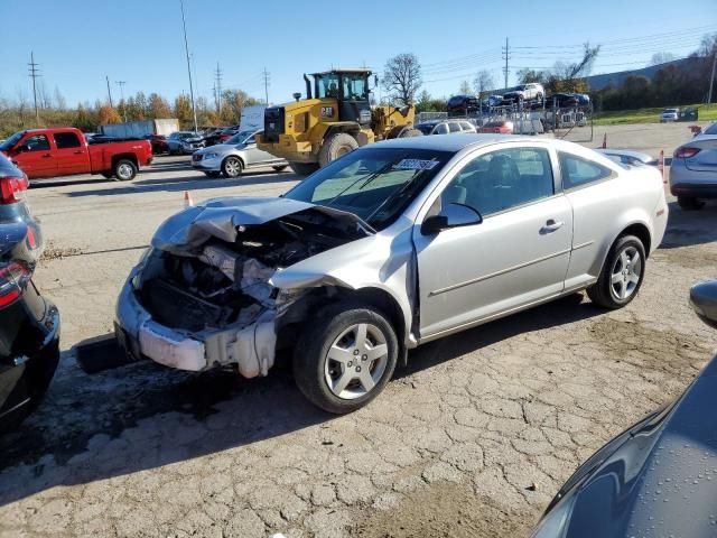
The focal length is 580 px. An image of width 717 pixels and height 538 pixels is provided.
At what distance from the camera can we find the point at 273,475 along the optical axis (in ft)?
9.91

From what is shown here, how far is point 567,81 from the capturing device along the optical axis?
3140 inches

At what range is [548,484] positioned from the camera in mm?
2857

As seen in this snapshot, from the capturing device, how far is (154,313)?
3.72 meters

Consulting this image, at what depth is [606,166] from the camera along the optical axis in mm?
4906

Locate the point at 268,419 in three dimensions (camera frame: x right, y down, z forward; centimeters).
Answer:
(-55, 92, 356)

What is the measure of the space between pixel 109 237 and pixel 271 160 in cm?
1124

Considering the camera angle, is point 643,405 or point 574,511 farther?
point 643,405

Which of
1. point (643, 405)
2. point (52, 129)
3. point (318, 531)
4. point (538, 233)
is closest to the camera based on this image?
point (318, 531)

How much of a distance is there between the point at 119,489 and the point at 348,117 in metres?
15.6

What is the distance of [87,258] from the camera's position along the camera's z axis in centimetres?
778

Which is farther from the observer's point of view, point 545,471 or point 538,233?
point 538,233

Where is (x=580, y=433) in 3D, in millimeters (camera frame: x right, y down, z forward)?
(1266, 934, 3301)

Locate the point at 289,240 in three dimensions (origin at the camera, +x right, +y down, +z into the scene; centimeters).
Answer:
(-46, -19, 388)

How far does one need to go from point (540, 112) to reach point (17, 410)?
35.6 metres

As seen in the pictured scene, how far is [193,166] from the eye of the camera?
1970 centimetres

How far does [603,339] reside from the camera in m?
4.59

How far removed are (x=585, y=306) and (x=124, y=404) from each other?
3.93 meters

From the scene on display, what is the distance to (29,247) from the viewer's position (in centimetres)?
361

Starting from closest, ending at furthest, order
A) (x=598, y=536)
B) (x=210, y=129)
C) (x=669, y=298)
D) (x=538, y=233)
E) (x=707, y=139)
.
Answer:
1. (x=598, y=536)
2. (x=538, y=233)
3. (x=669, y=298)
4. (x=707, y=139)
5. (x=210, y=129)

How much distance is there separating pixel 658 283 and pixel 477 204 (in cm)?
293

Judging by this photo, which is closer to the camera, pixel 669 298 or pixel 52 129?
pixel 669 298

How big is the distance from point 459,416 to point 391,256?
1.06 meters
